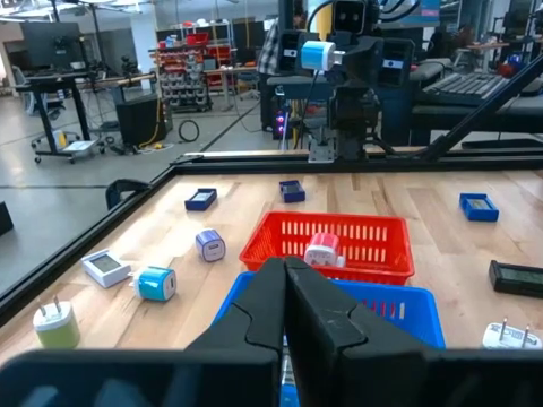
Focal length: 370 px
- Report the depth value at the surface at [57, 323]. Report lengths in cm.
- Approximately 30.4 centimetres.
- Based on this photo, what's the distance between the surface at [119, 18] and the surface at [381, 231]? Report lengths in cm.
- Around 513.1 centimetres.
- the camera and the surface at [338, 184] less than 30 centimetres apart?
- Nope
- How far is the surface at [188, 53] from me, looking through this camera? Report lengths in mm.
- About 4603 millimetres.
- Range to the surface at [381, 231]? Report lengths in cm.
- 41.0 centimetres.
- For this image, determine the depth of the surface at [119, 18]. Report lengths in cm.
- The depth is 448.7 centimetres.
